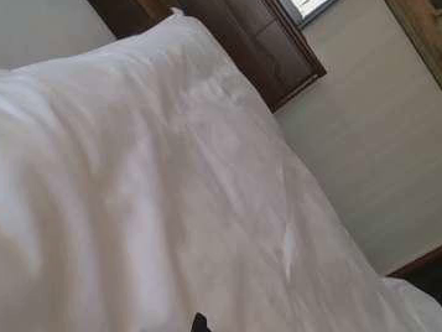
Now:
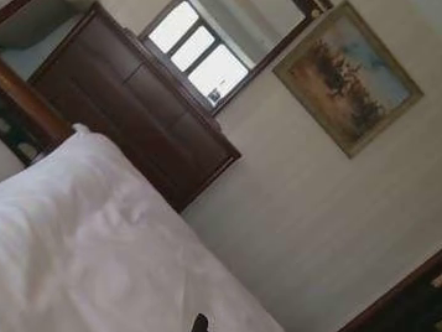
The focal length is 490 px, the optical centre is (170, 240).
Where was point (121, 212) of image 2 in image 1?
[222, 89]
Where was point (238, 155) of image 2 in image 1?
[323, 72]
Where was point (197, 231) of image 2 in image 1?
hidden
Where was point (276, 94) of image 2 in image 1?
[371, 12]
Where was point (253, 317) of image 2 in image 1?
[336, 219]
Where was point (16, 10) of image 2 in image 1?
out of view
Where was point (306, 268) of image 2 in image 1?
[373, 202]
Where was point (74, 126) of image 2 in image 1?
[171, 9]
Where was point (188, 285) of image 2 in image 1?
[283, 170]
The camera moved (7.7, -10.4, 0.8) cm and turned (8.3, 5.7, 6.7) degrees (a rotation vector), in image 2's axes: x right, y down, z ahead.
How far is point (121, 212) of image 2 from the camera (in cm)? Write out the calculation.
In image 1: (222, 89)
Lens distortion: small
Corrected for the turn = (222, 89) rotated by (-8.3, -5.7, -6.7) degrees = (159, 162)
Parallax in y = 162 - 212 = -50 px
Pixels from centre = 162 - 240 = -78 px
Depth = (focal length * move down - pixels from centre * move ahead) / parallax = (490 * (-10.4) - (-78) * 0.8) / (-50) = (-5096 - (-62.4)) / (-50) = -5033.6 / (-50) = 100.7 cm
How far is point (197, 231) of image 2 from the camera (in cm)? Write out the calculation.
In image 1: hidden, so can't triangulate
Estimated depth ≈ 346.1 cm
